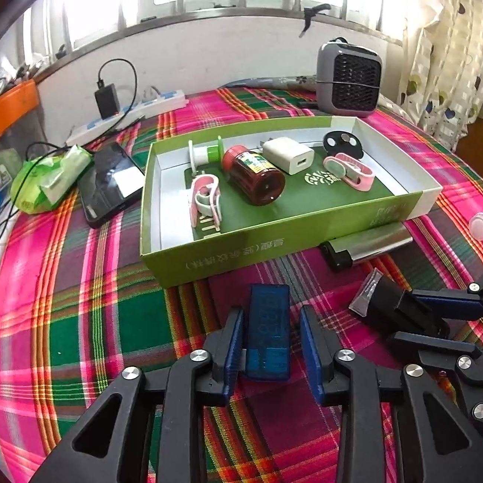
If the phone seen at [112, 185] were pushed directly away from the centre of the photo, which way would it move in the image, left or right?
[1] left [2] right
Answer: 1
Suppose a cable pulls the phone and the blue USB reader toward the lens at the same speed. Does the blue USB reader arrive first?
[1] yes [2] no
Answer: 1
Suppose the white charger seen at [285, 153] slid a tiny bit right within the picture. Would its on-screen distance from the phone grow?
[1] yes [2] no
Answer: 1
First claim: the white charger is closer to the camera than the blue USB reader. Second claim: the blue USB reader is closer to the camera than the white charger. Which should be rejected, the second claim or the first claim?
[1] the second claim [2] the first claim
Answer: 2
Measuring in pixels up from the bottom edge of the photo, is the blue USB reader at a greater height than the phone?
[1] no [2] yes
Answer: 1
